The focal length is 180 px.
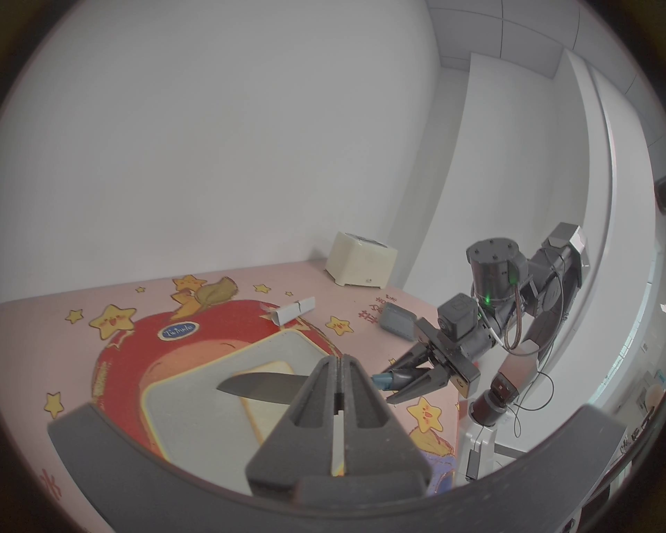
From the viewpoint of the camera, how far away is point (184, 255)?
32.2cm

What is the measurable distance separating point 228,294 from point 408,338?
1.367 feet

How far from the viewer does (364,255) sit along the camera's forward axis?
1.889 feet

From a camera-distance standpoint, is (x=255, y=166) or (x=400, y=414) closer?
(x=400, y=414)

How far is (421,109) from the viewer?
1.011 m

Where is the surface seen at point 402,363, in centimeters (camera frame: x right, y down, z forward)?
(8.2, 11.7, 19.3)

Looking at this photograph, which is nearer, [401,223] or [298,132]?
[298,132]

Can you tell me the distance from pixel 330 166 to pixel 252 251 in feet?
1.292

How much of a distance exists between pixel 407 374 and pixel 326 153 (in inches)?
24.81

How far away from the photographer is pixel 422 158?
1286 mm

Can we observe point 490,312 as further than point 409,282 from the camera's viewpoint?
No

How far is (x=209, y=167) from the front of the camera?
29.4 cm

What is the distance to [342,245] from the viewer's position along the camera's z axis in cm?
59.2

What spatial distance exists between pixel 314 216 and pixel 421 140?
4.480 feet

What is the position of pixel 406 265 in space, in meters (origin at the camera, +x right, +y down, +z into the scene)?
(0.577, -0.004, 1.387)

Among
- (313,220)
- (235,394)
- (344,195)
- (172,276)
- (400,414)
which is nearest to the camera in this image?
(235,394)

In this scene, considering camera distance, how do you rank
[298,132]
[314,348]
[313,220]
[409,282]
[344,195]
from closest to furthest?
[314,348] → [298,132] → [313,220] → [344,195] → [409,282]

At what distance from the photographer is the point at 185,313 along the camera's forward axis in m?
0.244

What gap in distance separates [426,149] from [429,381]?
1706mm

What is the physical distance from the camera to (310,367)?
0.804 feet

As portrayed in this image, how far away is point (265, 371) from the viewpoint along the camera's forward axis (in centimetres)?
20.4

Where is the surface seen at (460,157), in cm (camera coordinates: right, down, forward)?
(92.9, -79.4, 102.8)
